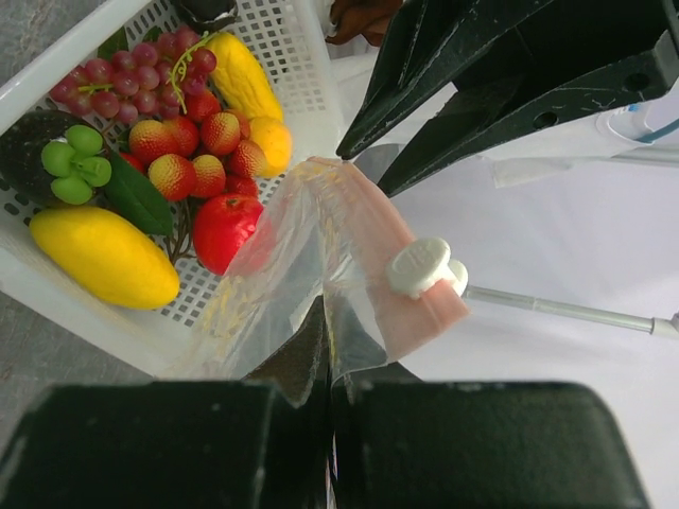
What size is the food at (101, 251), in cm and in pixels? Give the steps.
Actual span ≈ 11.5 cm
Opposite edges: (49, 209), (167, 303)
Span in pixels = sqrt((167 - 49)^2 + (303 - 209)^2) = 151 px
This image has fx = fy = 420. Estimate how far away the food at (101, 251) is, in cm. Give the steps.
Distance from the camera = focal length * actual span / span in pixels = 420 * 11.5 / 151 = 32.0 cm
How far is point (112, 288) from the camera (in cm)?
32.2
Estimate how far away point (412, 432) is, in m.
0.032
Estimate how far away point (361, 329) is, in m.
0.096
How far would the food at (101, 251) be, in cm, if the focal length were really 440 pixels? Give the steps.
Distance from the camera = focal length * actual span / span in pixels = 440 * 11.5 / 151 = 33.5 cm
